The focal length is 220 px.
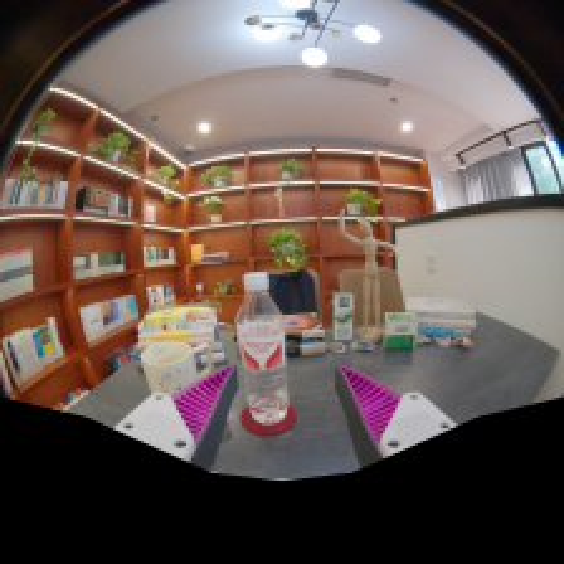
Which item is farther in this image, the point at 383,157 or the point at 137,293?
the point at 383,157

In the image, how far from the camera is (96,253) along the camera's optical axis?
46.54 inches

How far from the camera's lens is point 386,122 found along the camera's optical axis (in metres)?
1.693

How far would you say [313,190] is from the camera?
2415 mm

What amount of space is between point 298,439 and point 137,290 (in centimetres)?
188.5

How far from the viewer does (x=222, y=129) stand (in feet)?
6.298

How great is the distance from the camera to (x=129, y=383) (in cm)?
35.2

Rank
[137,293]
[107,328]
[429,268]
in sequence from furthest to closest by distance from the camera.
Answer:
[137,293], [107,328], [429,268]

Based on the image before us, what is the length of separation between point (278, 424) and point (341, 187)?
260.1 centimetres

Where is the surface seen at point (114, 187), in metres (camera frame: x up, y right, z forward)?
(0.842, -1.513, 1.388)

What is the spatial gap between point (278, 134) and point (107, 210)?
1.961 metres

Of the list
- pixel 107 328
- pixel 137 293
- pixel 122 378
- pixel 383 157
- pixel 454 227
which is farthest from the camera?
pixel 383 157

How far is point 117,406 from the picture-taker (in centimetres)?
26.5

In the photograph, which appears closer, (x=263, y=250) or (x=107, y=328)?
(x=107, y=328)

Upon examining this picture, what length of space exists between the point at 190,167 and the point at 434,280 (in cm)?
282.3

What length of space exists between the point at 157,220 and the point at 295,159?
5.831ft

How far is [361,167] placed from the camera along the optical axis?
236.3 cm

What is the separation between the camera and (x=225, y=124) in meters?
1.828

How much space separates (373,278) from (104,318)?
1.698m

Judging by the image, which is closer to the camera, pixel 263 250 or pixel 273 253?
pixel 273 253

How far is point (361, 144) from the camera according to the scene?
2.211m

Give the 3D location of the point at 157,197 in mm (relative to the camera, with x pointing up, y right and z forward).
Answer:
(952, -1428, 2079)

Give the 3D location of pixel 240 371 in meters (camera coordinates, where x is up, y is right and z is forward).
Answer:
(-0.199, -0.094, 0.453)
